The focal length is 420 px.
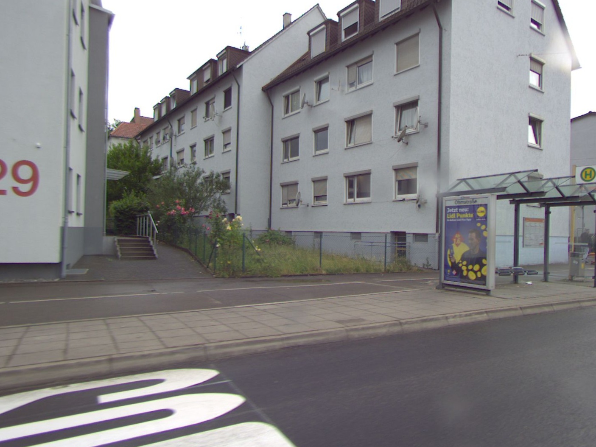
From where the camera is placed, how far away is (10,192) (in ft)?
35.3

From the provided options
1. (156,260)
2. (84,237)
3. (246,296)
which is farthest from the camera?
(84,237)

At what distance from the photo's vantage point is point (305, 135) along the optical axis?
23259mm

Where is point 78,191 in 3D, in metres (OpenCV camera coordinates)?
(-7.88, -1.11, 15.11)

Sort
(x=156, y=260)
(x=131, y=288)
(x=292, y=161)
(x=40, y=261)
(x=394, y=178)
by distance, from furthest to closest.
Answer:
(x=292, y=161) → (x=394, y=178) → (x=156, y=260) → (x=40, y=261) → (x=131, y=288)

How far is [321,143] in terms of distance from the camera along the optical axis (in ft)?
80.3

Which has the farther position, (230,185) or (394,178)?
(230,185)

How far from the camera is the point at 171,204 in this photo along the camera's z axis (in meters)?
21.8

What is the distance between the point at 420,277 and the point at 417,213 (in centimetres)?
503

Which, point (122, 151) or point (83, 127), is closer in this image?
point (83, 127)

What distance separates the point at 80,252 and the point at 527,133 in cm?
2020

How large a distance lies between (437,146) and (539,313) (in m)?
9.41

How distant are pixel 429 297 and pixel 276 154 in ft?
61.4

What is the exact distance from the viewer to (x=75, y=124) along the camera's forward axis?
46.0ft

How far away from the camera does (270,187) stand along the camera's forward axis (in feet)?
86.2

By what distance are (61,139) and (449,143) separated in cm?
1296

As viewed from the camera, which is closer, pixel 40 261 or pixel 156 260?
pixel 40 261

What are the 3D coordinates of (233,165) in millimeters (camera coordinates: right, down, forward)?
(-4001, -3483, 26163)

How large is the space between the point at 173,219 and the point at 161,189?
24.0 feet

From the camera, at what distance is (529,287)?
9.80 metres

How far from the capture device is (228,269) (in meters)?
12.9

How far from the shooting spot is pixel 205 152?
30751mm

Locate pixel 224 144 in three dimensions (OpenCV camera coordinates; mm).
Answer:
(-4934, -5075, 28101)
